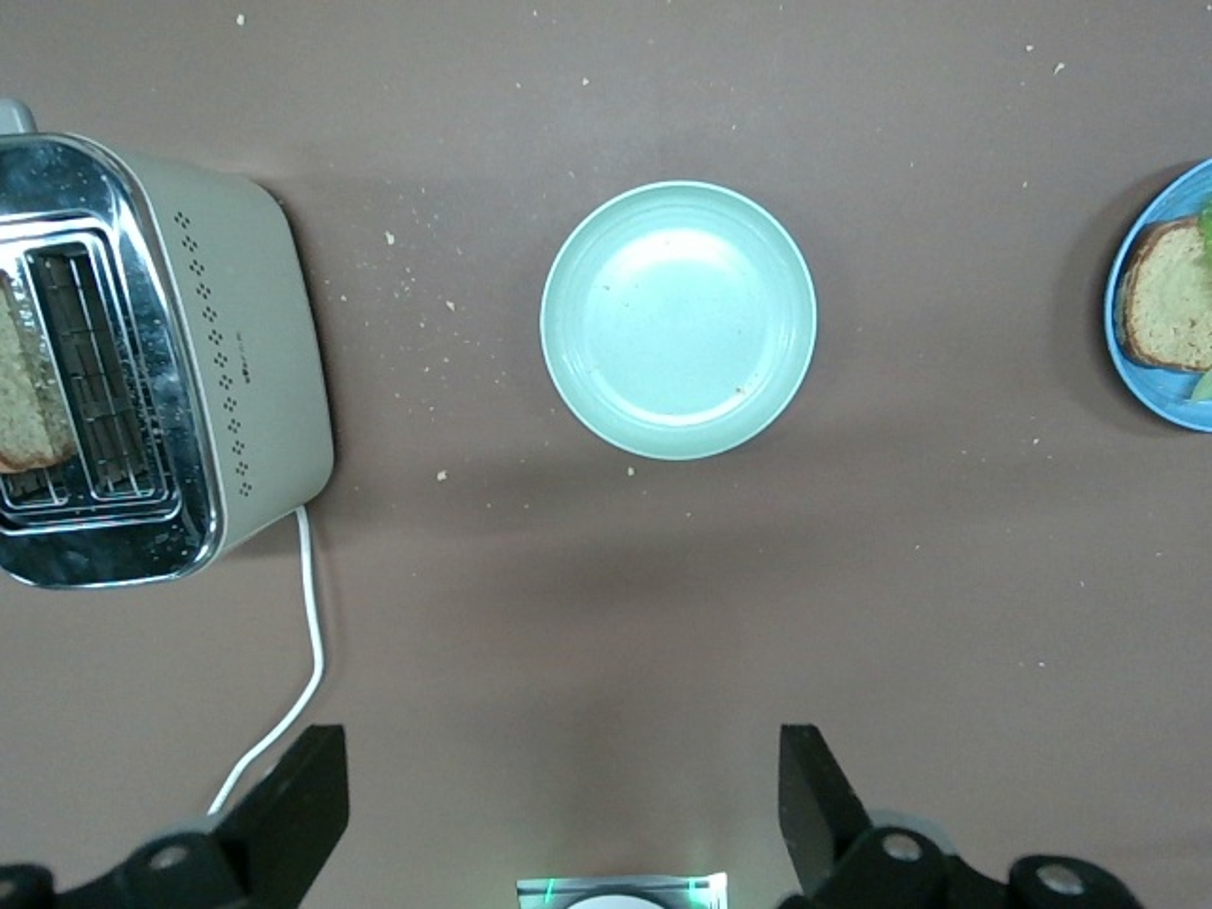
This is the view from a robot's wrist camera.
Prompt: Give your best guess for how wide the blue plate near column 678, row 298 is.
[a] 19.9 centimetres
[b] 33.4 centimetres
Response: a

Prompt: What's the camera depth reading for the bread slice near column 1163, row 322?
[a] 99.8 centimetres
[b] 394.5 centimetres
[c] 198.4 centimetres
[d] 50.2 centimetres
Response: d

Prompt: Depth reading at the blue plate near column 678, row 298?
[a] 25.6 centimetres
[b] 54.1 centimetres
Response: b

